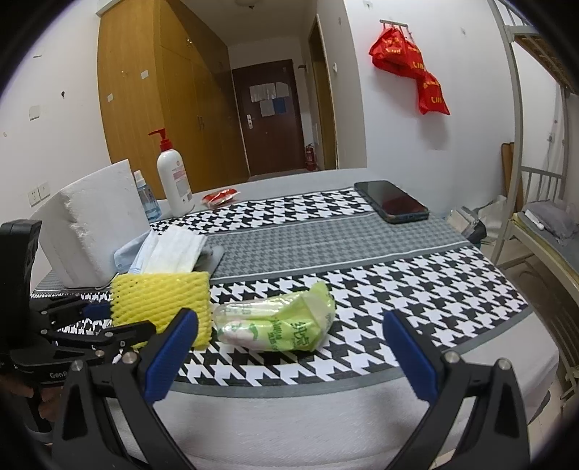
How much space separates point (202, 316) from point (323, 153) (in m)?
2.843

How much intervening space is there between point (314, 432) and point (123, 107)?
1.900 m

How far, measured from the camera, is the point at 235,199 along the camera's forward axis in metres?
0.462

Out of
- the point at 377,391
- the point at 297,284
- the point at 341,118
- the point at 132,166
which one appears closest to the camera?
the point at 377,391

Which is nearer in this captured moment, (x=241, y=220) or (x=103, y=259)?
(x=103, y=259)

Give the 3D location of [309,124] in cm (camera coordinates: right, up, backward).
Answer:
(33.8, 208.7, -337.6)

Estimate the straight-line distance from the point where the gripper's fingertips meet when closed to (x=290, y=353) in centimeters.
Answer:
4.5

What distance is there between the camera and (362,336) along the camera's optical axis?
15.0cm

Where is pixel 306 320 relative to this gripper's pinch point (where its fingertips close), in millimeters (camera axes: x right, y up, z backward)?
(9, -10, -5)

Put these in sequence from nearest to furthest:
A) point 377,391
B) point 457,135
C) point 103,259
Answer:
point 377,391
point 103,259
point 457,135

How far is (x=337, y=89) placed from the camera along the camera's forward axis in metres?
1.434

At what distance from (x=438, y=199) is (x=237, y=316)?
170.2 centimetres

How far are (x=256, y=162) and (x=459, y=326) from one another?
3984 millimetres

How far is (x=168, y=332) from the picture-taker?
80 mm

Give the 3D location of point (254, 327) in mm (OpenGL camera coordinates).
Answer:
(-22, -51, -132)

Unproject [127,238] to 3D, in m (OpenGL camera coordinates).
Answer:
(-0.278, 0.014, -0.306)

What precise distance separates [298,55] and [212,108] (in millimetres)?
2007

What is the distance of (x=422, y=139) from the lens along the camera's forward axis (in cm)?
112.4

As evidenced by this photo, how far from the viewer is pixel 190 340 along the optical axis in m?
0.093

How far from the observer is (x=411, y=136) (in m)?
1.122

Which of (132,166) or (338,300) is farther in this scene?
(132,166)

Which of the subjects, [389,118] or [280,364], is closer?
[280,364]

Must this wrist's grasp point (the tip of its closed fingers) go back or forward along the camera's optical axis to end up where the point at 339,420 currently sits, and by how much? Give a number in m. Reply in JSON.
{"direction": "back", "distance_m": 0.030}

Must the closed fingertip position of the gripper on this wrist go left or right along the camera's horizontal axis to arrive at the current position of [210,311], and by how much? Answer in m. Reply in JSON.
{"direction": "left", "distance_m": 0.069}

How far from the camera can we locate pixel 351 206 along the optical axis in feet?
1.148

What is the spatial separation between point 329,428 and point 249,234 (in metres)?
0.265

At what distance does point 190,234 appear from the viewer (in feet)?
0.722
